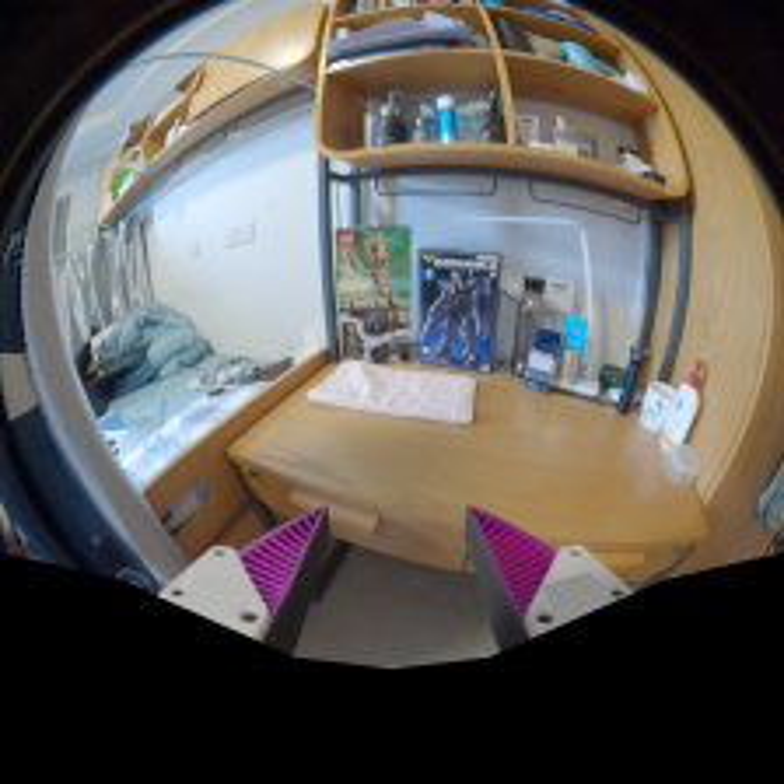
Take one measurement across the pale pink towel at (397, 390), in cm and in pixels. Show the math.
Physical size ≈ 35.4 cm
Endpoints: (321, 381), (474, 401)
Size in the image = √((474 - 321)² + (401 - 381)²) = 154 px
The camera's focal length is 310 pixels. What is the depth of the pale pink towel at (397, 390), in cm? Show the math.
Depth = focal length · physical size / size in the image = 310 · 35.4 / 154 = 71.3 cm
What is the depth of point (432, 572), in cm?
100.3
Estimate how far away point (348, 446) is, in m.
0.533
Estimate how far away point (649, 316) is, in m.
0.622
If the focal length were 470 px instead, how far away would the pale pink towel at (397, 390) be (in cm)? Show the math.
Depth = focal length · physical size / size in the image = 470 · 35.4 / 154 = 108.0 cm
